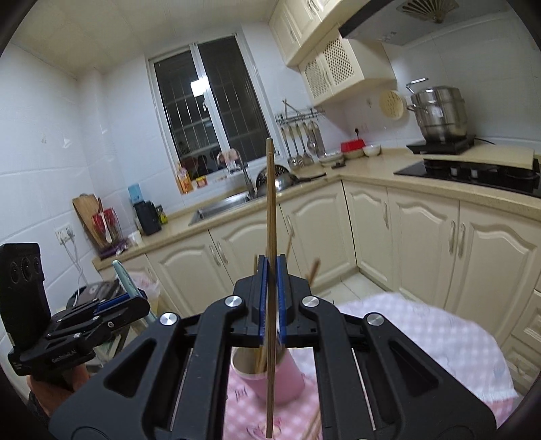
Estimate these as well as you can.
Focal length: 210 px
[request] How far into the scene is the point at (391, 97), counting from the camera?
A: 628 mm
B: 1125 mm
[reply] B
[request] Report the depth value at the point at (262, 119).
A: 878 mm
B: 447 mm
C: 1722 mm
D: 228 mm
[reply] C
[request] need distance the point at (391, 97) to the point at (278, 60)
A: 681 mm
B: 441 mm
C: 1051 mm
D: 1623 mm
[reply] C
